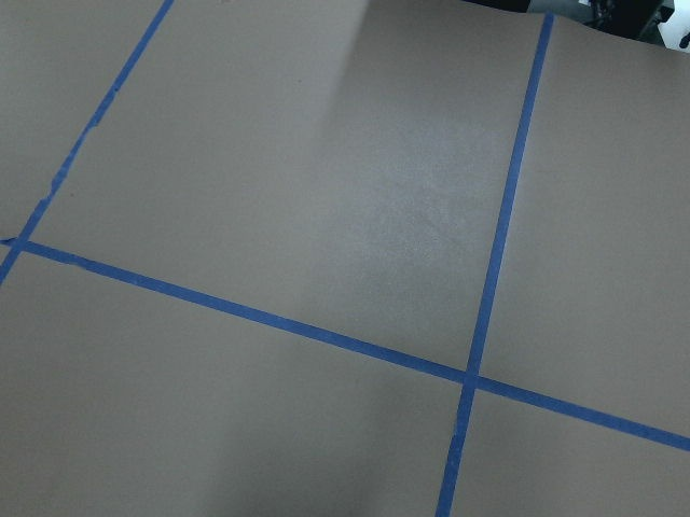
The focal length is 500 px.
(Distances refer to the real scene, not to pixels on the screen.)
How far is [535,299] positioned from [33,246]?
0.433 metres

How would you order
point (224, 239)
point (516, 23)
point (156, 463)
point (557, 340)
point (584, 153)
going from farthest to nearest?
point (516, 23)
point (584, 153)
point (224, 239)
point (557, 340)
point (156, 463)

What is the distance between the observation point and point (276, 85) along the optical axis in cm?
50.1

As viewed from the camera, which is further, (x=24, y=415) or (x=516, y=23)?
(x=516, y=23)

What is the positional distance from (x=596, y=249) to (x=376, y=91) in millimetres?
255

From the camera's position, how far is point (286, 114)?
487 millimetres

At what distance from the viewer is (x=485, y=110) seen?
0.491 metres

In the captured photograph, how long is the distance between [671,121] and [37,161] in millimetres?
611

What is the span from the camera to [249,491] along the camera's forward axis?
1.187ft

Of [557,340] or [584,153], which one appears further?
[584,153]

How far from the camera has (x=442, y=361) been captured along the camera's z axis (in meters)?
0.398

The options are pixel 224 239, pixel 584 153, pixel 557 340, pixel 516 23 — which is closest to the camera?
pixel 557 340

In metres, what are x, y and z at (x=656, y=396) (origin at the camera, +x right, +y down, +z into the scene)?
(0.242, 0.110, 0.389)

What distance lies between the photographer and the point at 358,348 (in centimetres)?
40.2

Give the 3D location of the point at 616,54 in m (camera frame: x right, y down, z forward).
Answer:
(0.282, -0.212, 0.519)

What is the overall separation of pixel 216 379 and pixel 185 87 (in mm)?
293

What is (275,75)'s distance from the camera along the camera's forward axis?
19.91 inches

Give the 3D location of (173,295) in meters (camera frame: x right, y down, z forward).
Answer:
(-0.145, 0.033, 0.417)

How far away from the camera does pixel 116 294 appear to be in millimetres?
417

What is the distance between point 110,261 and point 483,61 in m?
0.410

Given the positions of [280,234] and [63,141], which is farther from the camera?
[63,141]

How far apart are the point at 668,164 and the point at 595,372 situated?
0.222 meters

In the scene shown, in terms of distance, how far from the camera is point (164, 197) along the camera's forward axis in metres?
0.452
